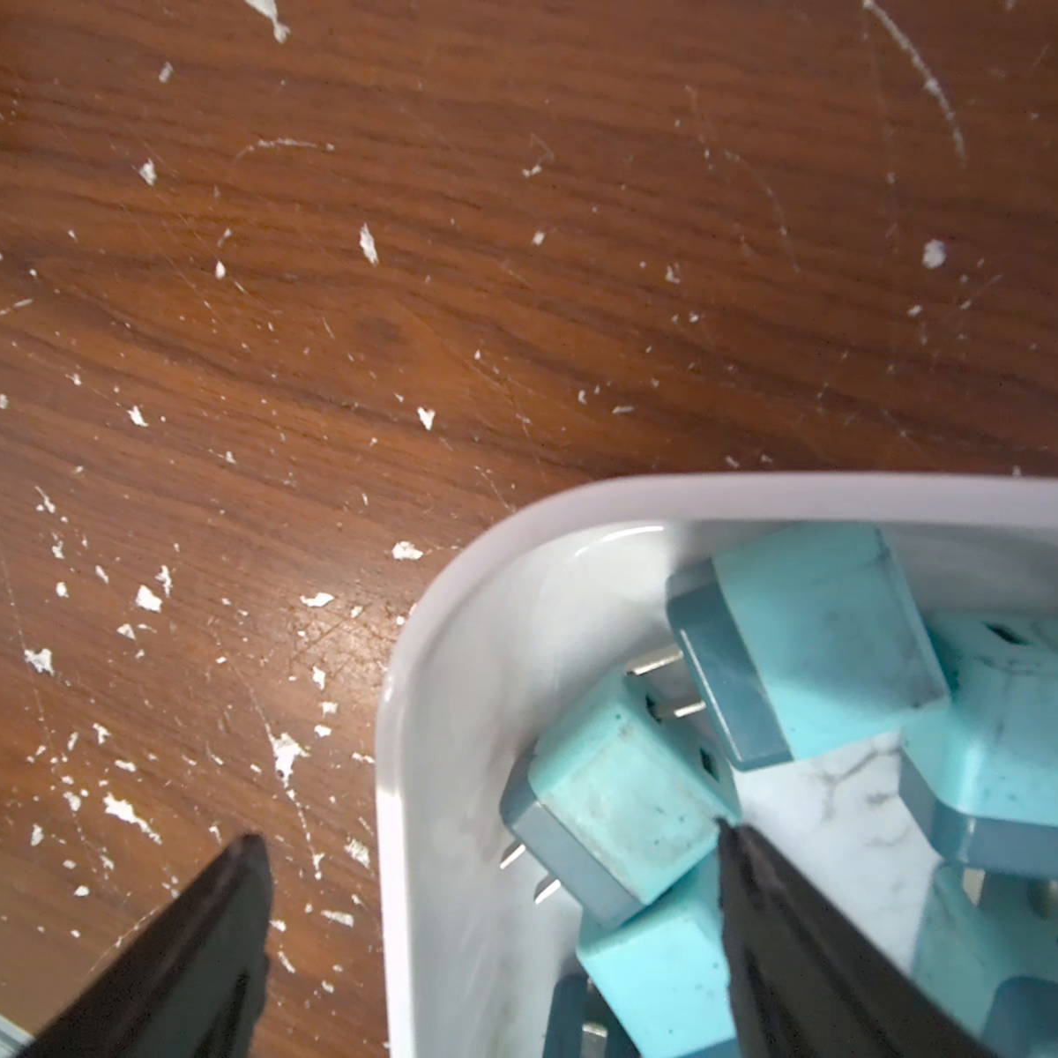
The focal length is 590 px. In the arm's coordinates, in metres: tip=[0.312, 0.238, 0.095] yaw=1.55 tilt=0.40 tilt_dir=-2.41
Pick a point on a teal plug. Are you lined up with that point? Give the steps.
Teal plug: pixel (1050, 780)
Spot straight below the gripper: (536, 681)
Error right in the picture ≈ 0.104 m
Error up in the picture ≈ 0.003 m
Picture right, in the arm's axes = (cos(yaw), sin(yaw)) = (cos(1.55), sin(1.55)) = (0.021, 1.000)
Picture up, in the arm's axes = (-sin(yaw), cos(yaw)) = (-1.000, 0.021)
Move = error right × picture right + error up × picture up = 0.104 × (0.021, 1.000) + 0.003 × (-1.000, 0.021) = (-0.001, 0.104) m
Target = tip + move = (0.312, 0.238) + (-0.001, 0.104) = (0.311, 0.342) m
Length of the move = √((-0.001)² + 0.104²) = 0.104 m
Lined up (within 0.02 m)? 0.104 ≥ 0.02, so no
